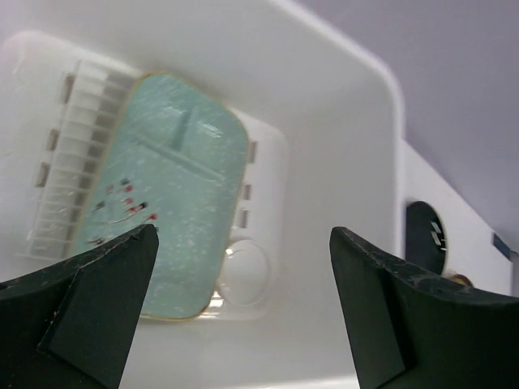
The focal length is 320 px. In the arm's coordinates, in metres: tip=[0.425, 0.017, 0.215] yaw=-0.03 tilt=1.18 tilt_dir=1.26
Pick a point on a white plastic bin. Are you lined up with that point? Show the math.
White plastic bin: at (296, 79)
Spot straight below the gripper: (139, 248)
Gap right in the image ≈ 0.099 m
Gap up in the image ≈ 0.153 m
Image right, in the arm's axes = (cos(yaw), sin(yaw)) = (cos(-0.03), sin(-0.03)) = (1.000, -0.030)
Image up, in the arm's axes = (-sin(yaw), cos(yaw)) = (0.030, 1.000)
Move = gap right * image right + gap up * image up = 0.099 * (1.000, -0.030) + 0.153 * (0.030, 1.000) = (0.104, 0.150) m
New position = tip + move = (0.425, 0.017) + (0.104, 0.150) = (0.529, 0.167) m
Length of the move = sqrt(0.104^2 + 0.150^2) = 0.183 m
Lined up (within 0.02 m)? 0.183 >= 0.02, so no
